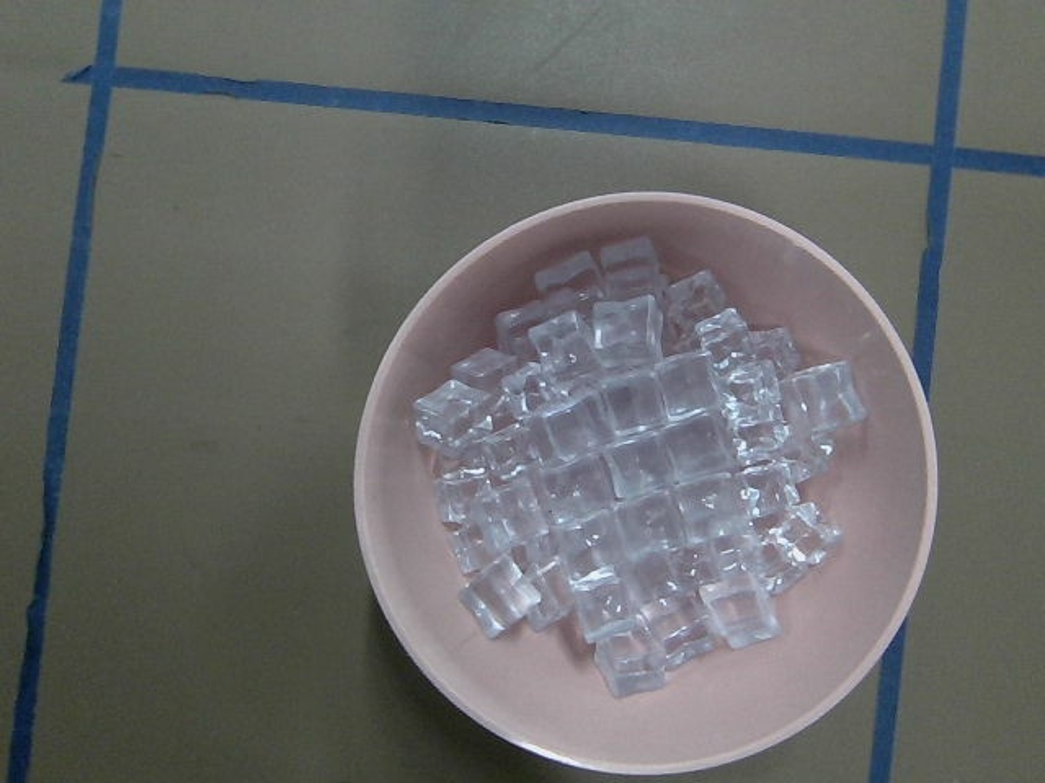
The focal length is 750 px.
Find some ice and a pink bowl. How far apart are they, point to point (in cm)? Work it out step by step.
Ice: pixel (498, 596), depth ~ 31.1 cm
Pink bowl: pixel (531, 685), depth ~ 29.8 cm
Difference in the image plane ~ 3.4 cm
Depth difference = 31.1 - 29.8 = 1.3 cm
Straight-line distance = sqrt(difference in the image plane**2 + depth difference**2) = sqrt(3.4**2 + 1.3**2) = 3.6 cm
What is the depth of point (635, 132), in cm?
35.9
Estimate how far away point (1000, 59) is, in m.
0.358
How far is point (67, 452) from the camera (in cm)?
36.0
